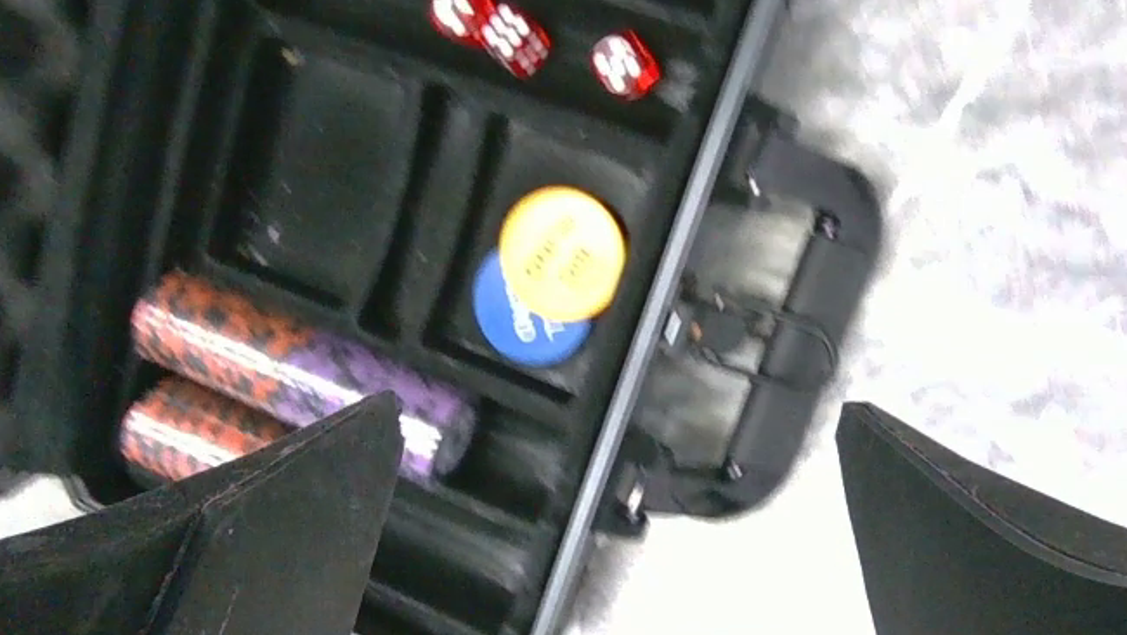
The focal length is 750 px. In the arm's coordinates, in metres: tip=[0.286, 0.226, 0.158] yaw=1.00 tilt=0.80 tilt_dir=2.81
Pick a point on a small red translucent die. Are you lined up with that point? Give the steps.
Small red translucent die: pixel (623, 61)
Spot straight below the gripper: (710, 342)
Error right in the picture ≈ -0.031 m
Error up in the picture ≈ 0.097 m
Picture right, in the arm's axes = (cos(yaw), sin(yaw)) = (cos(1.00), sin(1.00)) = (0.540, 0.841)
Picture up, in the arm's axes = (-sin(yaw), cos(yaw)) = (-0.841, 0.540)
Move = error right × picture right + error up × picture up = -0.031 × (0.540, 0.841) + 0.097 × (-0.841, 0.540) = (-0.098, 0.026) m
New position = tip + move = (0.286, 0.226) + (-0.098, 0.026) = (0.188, 0.252) m
Length of the move = √((-0.098)² + 0.026²) = 0.101 m
Lined up (within 0.02 m)? 0.101 ≥ 0.02, so no
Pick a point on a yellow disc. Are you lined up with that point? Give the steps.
Yellow disc: pixel (562, 243)
Spot straight below the gripper: (710, 342)
Error right in the picture ≈ -0.058 m
Error up in the picture ≈ 0.034 m
Picture right, in the arm's axes = (cos(yaw), sin(yaw)) = (cos(1.00), sin(1.00)) = (0.540, 0.841)
Picture up, in the arm's axes = (-sin(yaw), cos(yaw)) = (-0.841, 0.540)
Move = error right × picture right + error up × picture up = -0.058 × (0.540, 0.841) + 0.034 × (-0.841, 0.540) = (-0.060, -0.030) m
New position = tip + move = (0.286, 0.226) + (-0.060, -0.030) = (0.226, 0.196) m
Length of the move = √((-0.060)² + (-0.030)²) = 0.067 m
Lined up (within 0.02 m)? 0.067 ≥ 0.02, so no
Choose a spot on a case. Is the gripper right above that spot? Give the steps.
Case: pixel (205, 63)
Spot straight below the gripper: (710, 342)
Error right in the picture ≈ -0.190 m
Error up in the picture ≈ 0.102 m
Picture right, in the arm's axes = (cos(yaw), sin(yaw)) = (cos(1.00), sin(1.00)) = (0.540, 0.841)
Picture up, in the arm's axes = (-sin(yaw), cos(yaw)) = (-0.841, 0.540)
Move = error right × picture right + error up × picture up = -0.190 × (0.540, 0.841) + 0.102 × (-0.841, 0.540) = (-0.188, -0.105) m
New position = tip + move = (0.286, 0.226) + (-0.188, -0.105) = (0.098, 0.121) m
Length of the move = √((-0.188)² + (-0.105)²) = 0.215 m
Lined up (within 0.02 m)? 0.215 ≥ 0.02, so no
